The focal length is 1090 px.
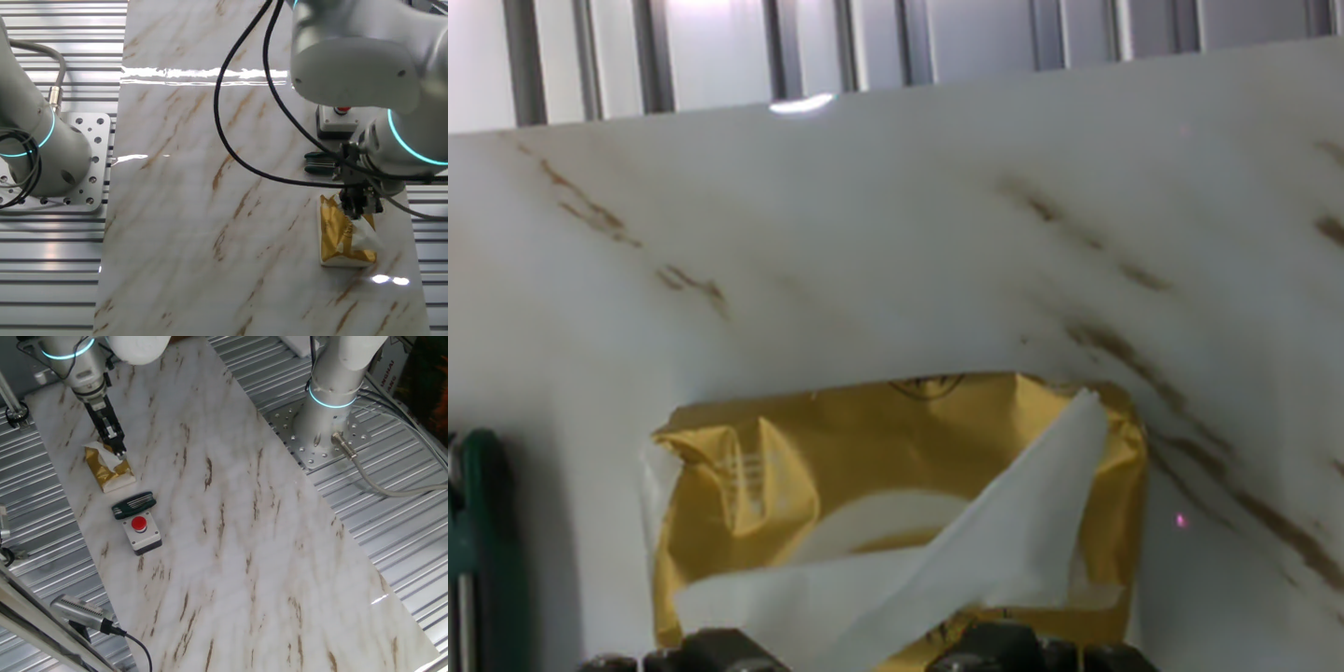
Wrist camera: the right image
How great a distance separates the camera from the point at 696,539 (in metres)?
0.288

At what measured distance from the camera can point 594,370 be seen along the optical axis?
334 mm

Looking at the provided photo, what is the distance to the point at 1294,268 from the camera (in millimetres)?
326

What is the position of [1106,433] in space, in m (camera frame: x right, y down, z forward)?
(0.053, 0.025, 0.278)

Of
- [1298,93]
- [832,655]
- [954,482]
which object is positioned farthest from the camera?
[1298,93]

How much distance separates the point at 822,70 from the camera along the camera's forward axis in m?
0.332

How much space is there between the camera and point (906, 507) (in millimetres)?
280

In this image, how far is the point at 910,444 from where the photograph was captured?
0.941 ft

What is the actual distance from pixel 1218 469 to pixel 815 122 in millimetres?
159

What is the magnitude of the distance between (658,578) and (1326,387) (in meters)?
0.199

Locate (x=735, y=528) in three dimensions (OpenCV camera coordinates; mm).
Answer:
(-43, 51, 290)

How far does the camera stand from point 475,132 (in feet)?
1.099

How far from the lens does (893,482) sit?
0.926 ft

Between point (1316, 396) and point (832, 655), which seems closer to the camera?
point (832, 655)

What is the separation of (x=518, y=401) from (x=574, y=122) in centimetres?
8.7

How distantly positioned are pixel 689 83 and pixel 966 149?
87mm

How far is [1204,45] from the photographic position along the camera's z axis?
0.327 metres

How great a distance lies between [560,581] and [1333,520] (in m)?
0.233

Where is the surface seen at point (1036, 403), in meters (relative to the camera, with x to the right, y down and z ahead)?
(0.037, 0.018, 0.290)

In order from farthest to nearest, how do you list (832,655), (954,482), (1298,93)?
(1298,93) > (954,482) > (832,655)

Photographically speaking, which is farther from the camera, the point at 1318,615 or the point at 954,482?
the point at 1318,615

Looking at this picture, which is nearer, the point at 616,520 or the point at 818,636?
the point at 818,636

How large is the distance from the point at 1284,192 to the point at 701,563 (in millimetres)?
198
